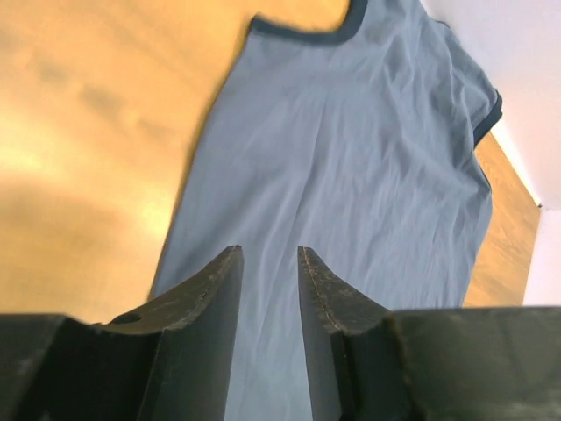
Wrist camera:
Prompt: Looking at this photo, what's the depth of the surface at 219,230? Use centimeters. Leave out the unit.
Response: 27.2

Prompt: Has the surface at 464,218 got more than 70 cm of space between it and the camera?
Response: no

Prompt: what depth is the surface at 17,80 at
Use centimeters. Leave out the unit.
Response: 19.0

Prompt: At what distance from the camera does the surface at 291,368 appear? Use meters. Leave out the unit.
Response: 0.327

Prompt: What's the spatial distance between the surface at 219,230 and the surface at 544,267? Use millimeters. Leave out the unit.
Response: 817

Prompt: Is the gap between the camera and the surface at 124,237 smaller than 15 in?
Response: yes

